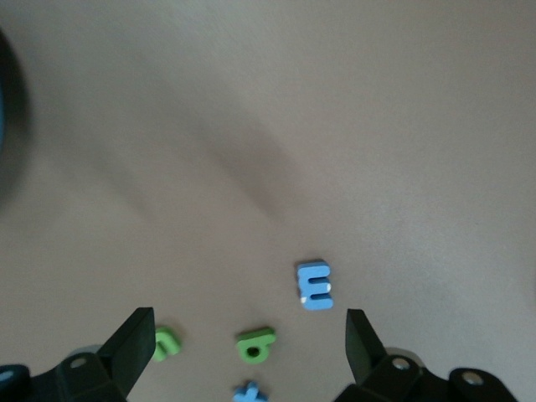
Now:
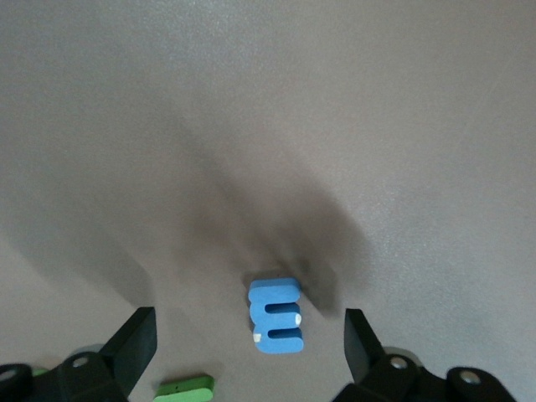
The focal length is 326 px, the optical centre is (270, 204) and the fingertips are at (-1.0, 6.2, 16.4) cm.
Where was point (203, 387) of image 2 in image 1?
[269, 333]
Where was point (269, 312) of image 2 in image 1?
[310, 283]
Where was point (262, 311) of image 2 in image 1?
[306, 283]
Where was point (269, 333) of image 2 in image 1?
[311, 297]
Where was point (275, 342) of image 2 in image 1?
[315, 302]
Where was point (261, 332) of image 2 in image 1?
[306, 296]
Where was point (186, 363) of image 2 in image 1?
[255, 319]
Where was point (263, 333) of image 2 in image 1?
[307, 297]
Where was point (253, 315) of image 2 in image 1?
[300, 285]
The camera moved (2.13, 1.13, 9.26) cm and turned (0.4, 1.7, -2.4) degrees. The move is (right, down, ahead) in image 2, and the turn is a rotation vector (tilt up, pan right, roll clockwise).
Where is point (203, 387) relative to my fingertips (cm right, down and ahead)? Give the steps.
Same point in image 1: (269, 333)
Lens distortion: small
Corrected for the turn = (269, 333) rotated by (-0.4, -1.7, 2.4) degrees = (254, 335)
Parallax in y = 335 - 387 = -52 px
Pixels from centre = 335 - 204 = 131 px
Depth = (focal length · move down - pixels from centre · move ahead) / parallax = (326 · 1.13 - 131 · 9.26) / (-52) = (368.38 - 1213.06) / (-52) = -844.68 / (-52) = 16.2 cm
Right of the camera = (x - centre x) · depth / focal length = (203 - 270) · 16.2 / 326 = -3.3 cm
Down from the camera = (y - centre y) · depth / focal length = (387 - 204) · 16.2 / 326 = 9.1 cm
From the fingertips = (right, down, depth) - fingertips = (-3.3, 9.1, 16.2) - (-1.0, 6.2, 16.4) = (-2.3, 2.9, -0.2) cm
Between the fingers? no
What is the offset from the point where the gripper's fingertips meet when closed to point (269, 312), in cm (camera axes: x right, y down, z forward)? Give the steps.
Same point in image 1: (310, 283)
Lens distortion: small
Corrected for the turn = (310, 283) rotated by (-0.4, -1.7, 2.4) degrees = (297, 287)
Parallax in x = 297 - 269 = 28 px
Pixels from centre = 297 - 270 = 27 px
Depth = (focal length · move right - pixels from centre · move ahead) / parallax = (326 · 2.13 - 27 · 9.26) / 28 = (694.38 - 250.02) / 28 = 444.36 / 28 = 15.9 cm
Right of the camera = (x - centre x) · depth / focal length = (269 - 270) · 15.9 / 326 = 0.0 cm
Down from the camera = (y - centre y) · depth / focal length = (312 - 204) · 15.9 / 326 = 5.3 cm
From the fingertips = (right, down, depth) - fingertips = (0.0, 5.3, 15.9) - (-1.0, 6.2, 16.4) = (1.0, -0.9, -0.5) cm
Between the fingers? yes
